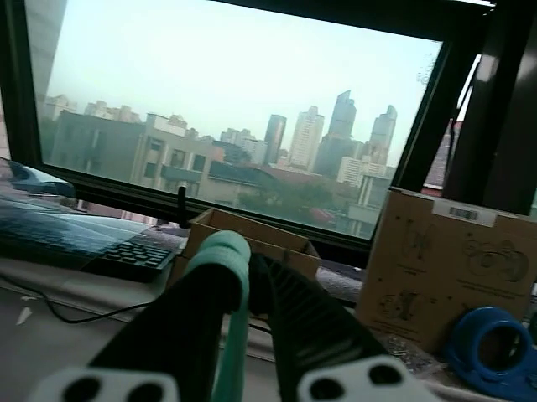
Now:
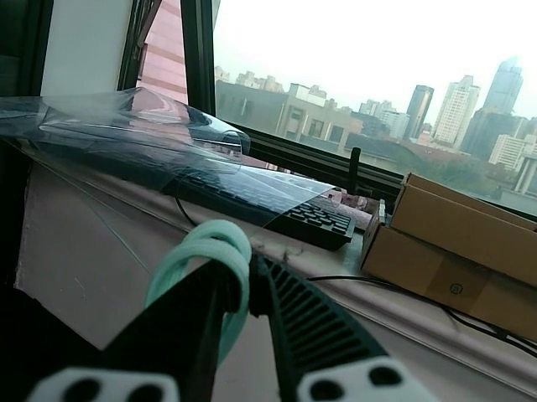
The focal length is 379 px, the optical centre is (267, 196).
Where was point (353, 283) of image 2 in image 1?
hidden
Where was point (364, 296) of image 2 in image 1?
hidden
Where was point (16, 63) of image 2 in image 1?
out of view
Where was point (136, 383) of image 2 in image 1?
on the gripper
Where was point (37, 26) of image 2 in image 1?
out of view
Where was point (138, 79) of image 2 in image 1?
out of view
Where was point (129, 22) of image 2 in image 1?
out of view
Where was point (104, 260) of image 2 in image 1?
out of view
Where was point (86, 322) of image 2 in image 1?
out of view
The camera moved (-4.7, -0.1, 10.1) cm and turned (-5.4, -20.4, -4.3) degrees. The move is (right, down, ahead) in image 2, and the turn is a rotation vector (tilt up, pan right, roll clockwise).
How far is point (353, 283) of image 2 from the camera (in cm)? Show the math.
In image 1: hidden, so can't triangulate
Estimated depth ≈ 33.2 cm
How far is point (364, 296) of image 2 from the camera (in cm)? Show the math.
In image 1: hidden, so can't triangulate
Estimated depth ≈ 32.5 cm
